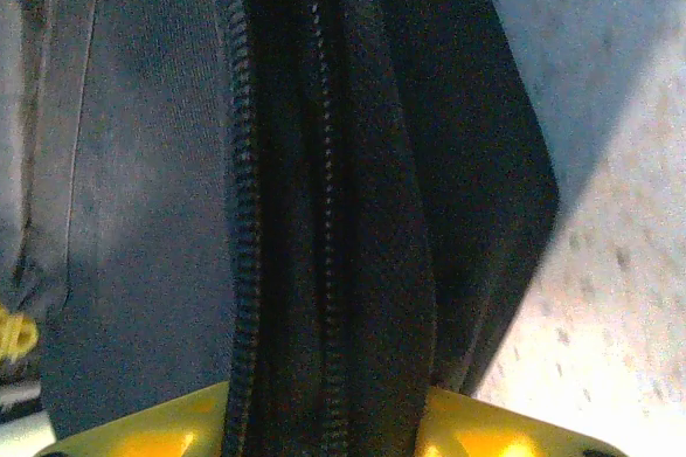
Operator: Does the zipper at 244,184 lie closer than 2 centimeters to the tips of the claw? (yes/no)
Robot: No.
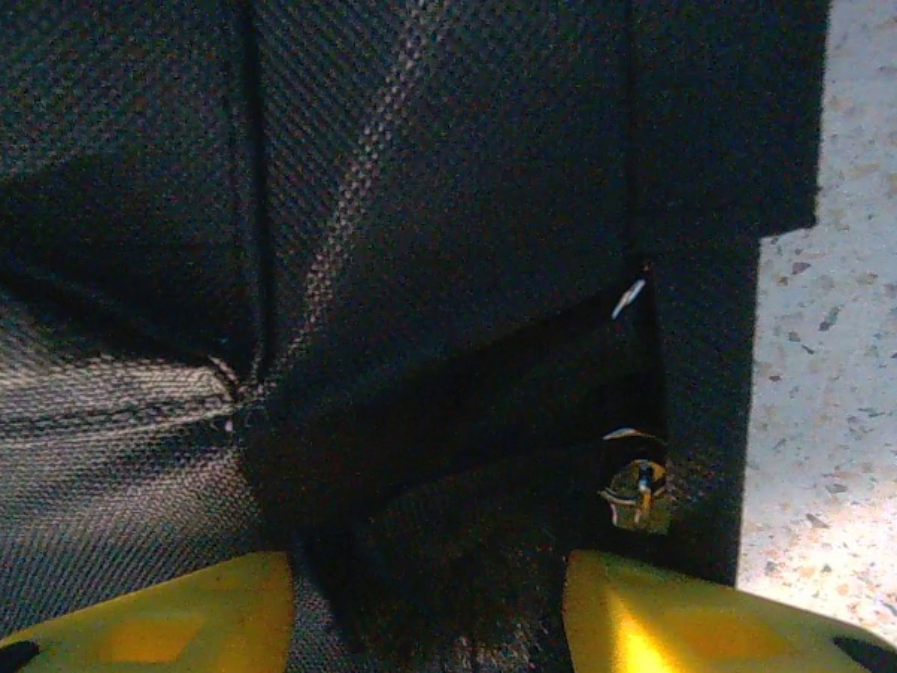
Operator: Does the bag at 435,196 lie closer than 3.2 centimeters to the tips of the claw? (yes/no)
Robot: No.
